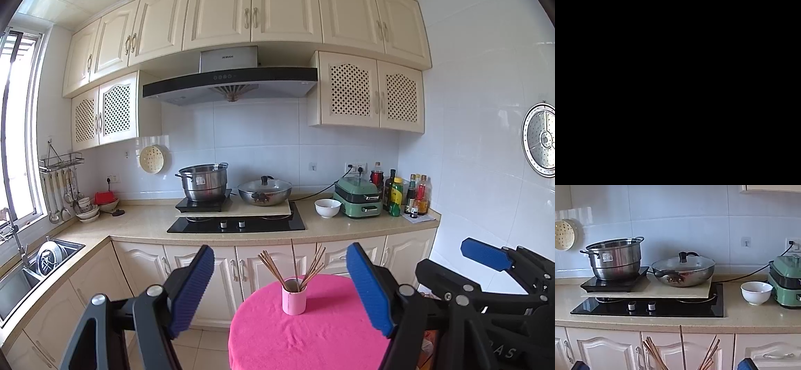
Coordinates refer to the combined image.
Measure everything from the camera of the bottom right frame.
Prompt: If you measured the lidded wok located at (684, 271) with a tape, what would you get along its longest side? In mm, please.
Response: 315 mm.

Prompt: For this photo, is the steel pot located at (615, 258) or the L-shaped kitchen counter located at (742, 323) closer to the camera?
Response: The L-shaped kitchen counter.

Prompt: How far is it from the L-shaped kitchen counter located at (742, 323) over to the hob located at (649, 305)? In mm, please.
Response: 429 mm.

